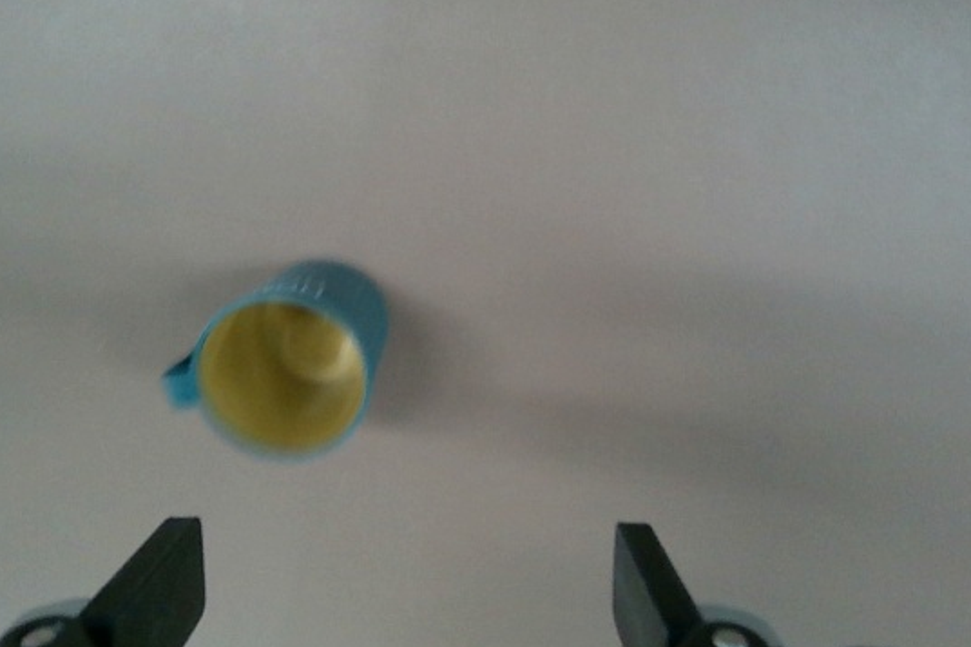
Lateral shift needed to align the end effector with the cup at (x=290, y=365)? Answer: 8.9 centimeters left
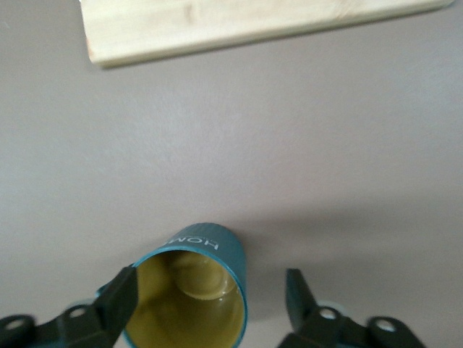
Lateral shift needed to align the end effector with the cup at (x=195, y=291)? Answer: 2.4 centimeters left
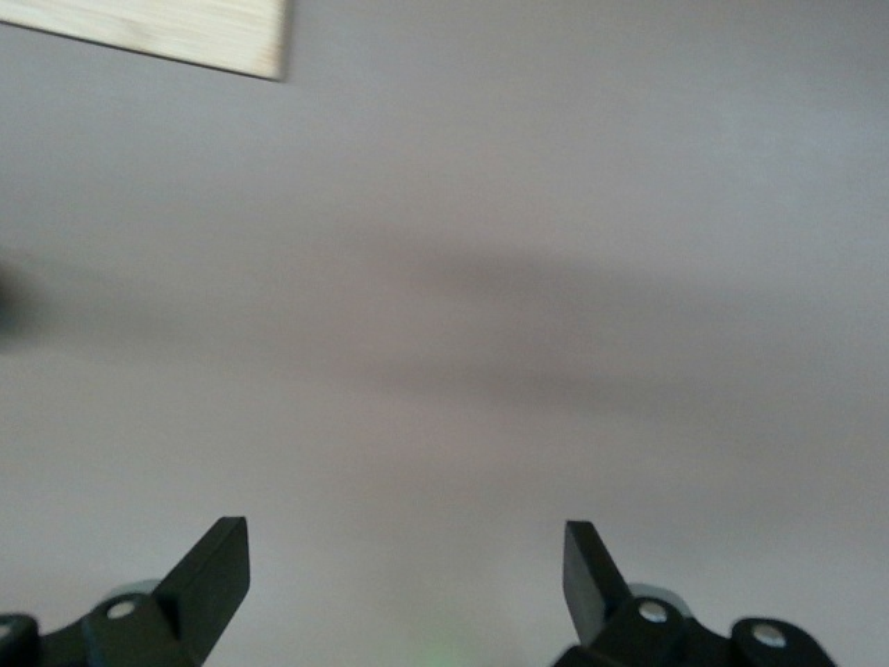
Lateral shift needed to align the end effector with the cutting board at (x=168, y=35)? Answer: 18.8 centimeters left
